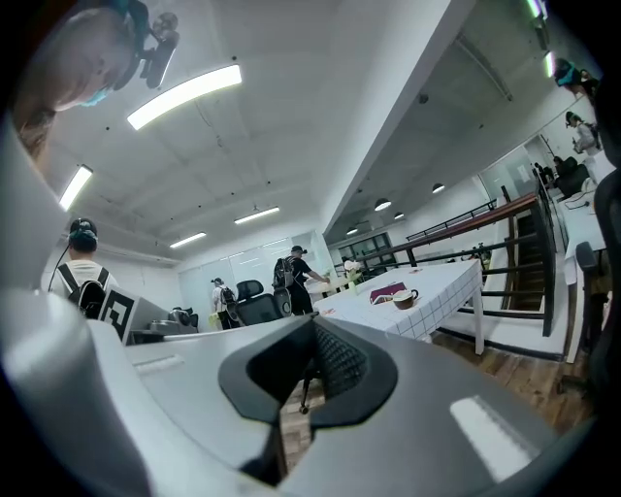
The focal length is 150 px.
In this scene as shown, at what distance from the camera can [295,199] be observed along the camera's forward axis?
4828 millimetres

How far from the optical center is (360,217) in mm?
6268

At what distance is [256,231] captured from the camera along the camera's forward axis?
4.590 meters

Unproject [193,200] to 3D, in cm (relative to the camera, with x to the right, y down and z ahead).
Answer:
(-326.7, -124.8, 326.5)

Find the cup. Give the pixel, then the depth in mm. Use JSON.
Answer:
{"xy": [405, 299], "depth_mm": 577}

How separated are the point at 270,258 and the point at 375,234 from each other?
4.530 meters

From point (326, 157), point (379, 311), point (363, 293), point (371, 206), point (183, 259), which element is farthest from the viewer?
point (371, 206)

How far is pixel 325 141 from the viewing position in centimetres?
243.8

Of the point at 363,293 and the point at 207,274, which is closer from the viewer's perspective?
the point at 363,293

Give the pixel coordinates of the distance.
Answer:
(288, 272)

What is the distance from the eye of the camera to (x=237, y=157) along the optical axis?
266.5cm

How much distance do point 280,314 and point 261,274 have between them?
3.226 metres

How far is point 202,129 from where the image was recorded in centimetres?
175.7

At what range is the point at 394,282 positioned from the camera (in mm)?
1064

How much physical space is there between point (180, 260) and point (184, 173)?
10.949ft

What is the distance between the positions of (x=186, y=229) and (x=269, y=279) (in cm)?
345.0

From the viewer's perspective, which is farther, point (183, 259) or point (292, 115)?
point (183, 259)

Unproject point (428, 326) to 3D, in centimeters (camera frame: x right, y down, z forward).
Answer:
(52.7, 36.9, 51.8)

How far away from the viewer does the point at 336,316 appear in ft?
2.767
